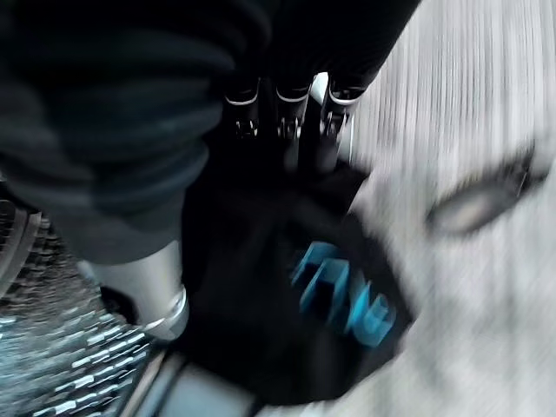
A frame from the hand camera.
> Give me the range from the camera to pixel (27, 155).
approx. 41 millimeters
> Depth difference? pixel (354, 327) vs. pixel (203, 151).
approx. 42 millimeters
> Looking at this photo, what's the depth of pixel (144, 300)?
approx. 68 millimeters
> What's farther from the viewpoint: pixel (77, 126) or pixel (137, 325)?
pixel (137, 325)
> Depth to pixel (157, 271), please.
approx. 66 millimeters
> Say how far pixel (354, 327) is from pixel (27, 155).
approx. 105 millimeters
